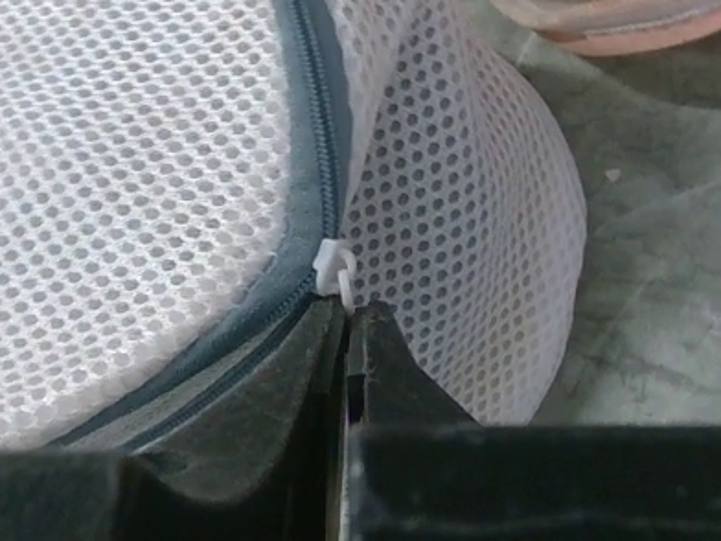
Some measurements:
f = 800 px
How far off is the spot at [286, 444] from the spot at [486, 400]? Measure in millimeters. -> 121 millimeters
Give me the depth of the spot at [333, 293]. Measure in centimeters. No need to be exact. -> 14 centimeters
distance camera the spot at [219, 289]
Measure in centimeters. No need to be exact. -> 14 centimeters
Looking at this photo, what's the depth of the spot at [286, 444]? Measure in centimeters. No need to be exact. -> 8 centimeters
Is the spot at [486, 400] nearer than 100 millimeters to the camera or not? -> no
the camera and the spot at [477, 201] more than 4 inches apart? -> yes
